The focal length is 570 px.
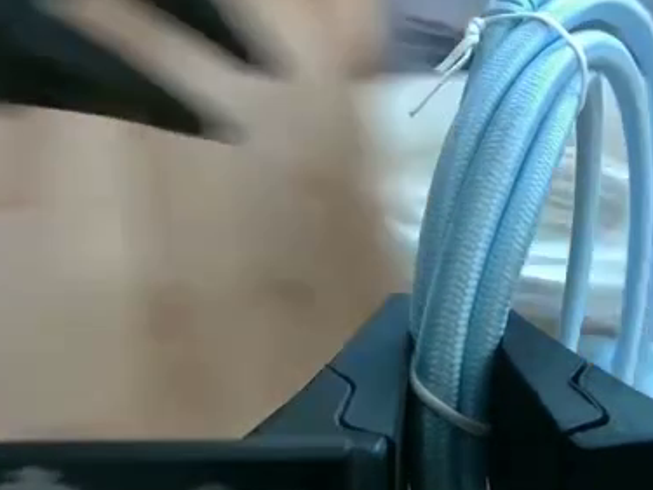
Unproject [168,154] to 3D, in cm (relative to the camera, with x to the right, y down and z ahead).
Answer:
(-9.7, -5.7, 36.6)

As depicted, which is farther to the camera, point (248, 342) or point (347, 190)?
point (347, 190)

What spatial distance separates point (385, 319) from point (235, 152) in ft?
0.961

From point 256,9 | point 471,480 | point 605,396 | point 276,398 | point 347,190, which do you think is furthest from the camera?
point 256,9

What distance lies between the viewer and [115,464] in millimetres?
37

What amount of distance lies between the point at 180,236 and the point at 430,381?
0.882ft

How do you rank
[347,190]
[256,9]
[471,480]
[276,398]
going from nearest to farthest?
[471,480]
[276,398]
[347,190]
[256,9]

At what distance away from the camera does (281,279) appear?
31.8cm

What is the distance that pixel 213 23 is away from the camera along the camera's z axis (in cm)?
19.8

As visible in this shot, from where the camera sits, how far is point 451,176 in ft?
0.284

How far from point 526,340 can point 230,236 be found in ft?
0.868

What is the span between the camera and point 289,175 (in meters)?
0.361

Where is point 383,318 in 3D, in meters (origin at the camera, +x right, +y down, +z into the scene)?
(0.010, 0.012, 0.094)

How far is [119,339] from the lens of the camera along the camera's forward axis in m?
0.295

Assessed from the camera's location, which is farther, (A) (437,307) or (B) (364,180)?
(B) (364,180)

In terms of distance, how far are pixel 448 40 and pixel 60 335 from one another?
30.8 centimetres

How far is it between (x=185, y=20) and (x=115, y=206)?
16.9cm

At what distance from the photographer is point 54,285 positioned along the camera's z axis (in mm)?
311

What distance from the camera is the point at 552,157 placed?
0.087 metres

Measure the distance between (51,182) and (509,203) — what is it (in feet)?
1.066

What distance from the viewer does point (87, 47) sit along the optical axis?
0.169 meters

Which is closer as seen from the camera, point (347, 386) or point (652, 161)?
point (347, 386)

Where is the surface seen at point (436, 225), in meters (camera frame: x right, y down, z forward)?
(0.018, -0.003, 0.089)
